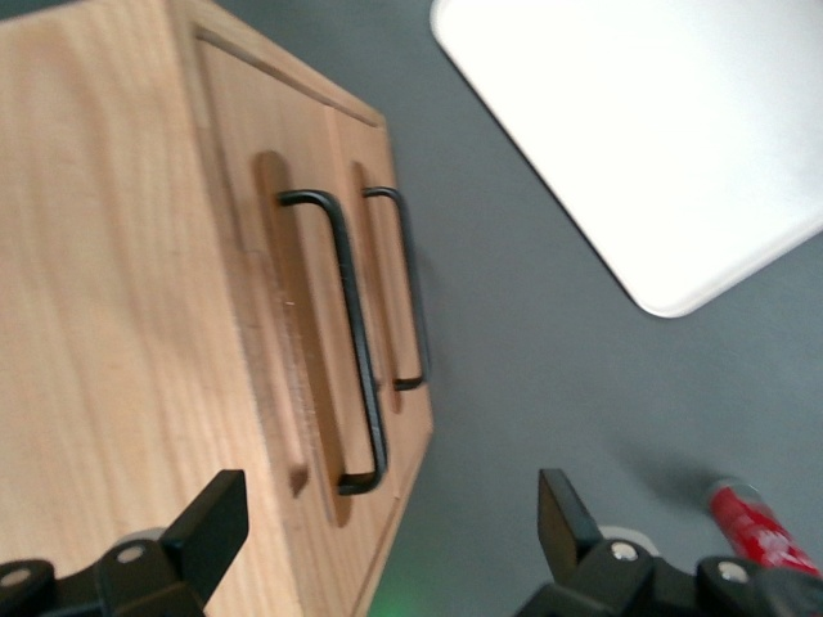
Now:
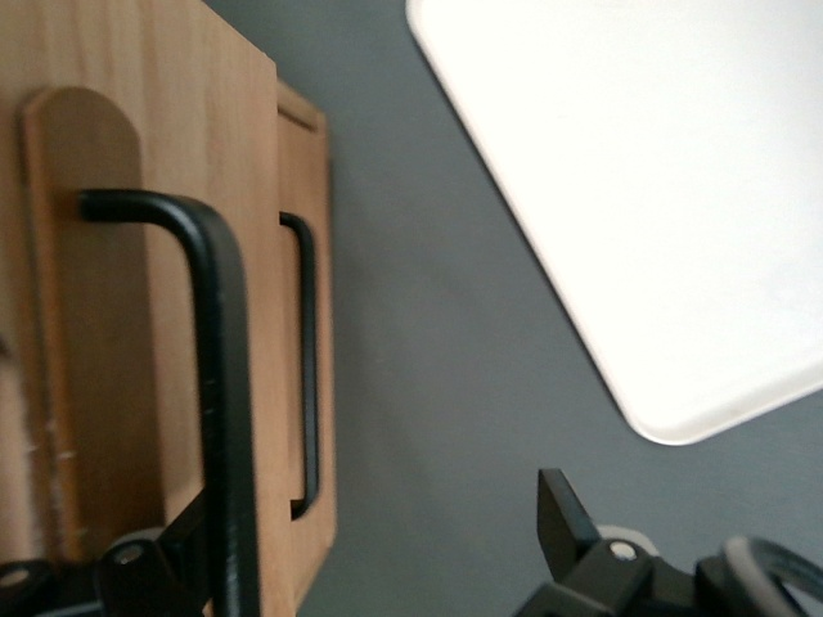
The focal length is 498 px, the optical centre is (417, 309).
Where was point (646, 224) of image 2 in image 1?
[630, 156]
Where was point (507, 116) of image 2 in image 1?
[516, 93]
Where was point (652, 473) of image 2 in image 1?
[661, 341]
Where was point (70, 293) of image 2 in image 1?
[337, 229]
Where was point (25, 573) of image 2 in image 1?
on the gripper
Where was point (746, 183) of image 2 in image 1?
[701, 113]
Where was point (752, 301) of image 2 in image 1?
[718, 201]
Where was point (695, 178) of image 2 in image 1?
[662, 116]
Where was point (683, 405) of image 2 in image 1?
[677, 286]
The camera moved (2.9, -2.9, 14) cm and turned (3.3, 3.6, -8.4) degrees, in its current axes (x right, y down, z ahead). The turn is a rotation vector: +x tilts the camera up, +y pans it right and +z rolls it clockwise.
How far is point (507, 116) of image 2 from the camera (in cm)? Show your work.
Match in image 1: (516, 93)
Lens distortion: small
Corrected for the turn = (516, 93) rotated by (-3.3, -3.6, 8.4) degrees = (509, 142)
Parallax in y = 142 - 116 = 26 px
Pixels from centre = 142 - 309 = -167 px
Depth = (focal length * move down - pixels from centre * move ahead) / parallax = (498 * (-2.9) - (-167) * 14) / 26 = (-1444.2 - (-2338)) / 26 = 893.8 / 26 = 34.4 cm
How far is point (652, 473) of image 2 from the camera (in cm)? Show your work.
Match in image 1: (661, 341)
Lens distortion: small
Corrected for the turn = (661, 341) rotated by (-3.3, -3.6, 8.4) degrees = (616, 401)
Parallax in y = 401 - 473 = -72 px
Pixels from centre = 401 - 309 = 92 px
Depth = (focal length * move down - pixels from centre * move ahead) / parallax = (498 * (-2.9) - 92 * 14) / (-72) = (-1444.2 - 1288) / (-72) = -2732.2 / (-72) = 37.9 cm
